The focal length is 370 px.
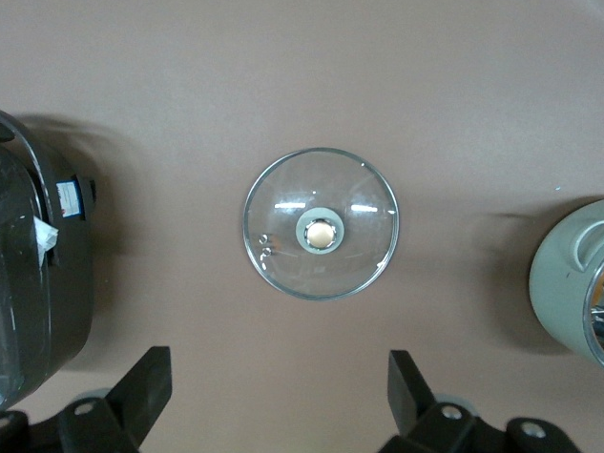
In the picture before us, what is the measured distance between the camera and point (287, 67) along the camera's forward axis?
53.9cm

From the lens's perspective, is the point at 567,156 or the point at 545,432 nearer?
the point at 545,432

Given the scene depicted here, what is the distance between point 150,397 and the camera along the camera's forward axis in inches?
5.11

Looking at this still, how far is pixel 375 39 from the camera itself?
0.531 metres

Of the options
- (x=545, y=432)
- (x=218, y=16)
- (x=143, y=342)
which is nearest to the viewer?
(x=545, y=432)

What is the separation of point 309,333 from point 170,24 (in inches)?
20.28

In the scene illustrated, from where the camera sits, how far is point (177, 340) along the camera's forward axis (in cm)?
61.5

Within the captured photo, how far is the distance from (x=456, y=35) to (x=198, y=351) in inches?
24.85

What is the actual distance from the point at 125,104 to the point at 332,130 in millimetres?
311

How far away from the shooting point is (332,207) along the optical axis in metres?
0.573

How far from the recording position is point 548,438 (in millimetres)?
92

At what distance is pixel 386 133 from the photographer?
1.816ft

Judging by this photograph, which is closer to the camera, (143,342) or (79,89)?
(79,89)

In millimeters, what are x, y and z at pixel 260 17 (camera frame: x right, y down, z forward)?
(-59, -299, 528)

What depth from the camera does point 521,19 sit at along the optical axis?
0.524m

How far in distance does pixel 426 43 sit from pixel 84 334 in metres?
0.669

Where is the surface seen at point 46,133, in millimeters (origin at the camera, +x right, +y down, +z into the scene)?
(-387, -142, 558)

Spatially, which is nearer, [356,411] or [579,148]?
[579,148]

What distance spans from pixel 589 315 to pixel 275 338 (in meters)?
0.439

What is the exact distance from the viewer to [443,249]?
58.2cm

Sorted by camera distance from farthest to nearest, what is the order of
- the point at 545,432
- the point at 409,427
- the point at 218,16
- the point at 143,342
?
the point at 143,342 → the point at 218,16 → the point at 409,427 → the point at 545,432

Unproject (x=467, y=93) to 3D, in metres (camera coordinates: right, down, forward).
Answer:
(0.243, -0.195, 0.542)

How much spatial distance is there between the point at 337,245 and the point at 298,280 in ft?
0.325
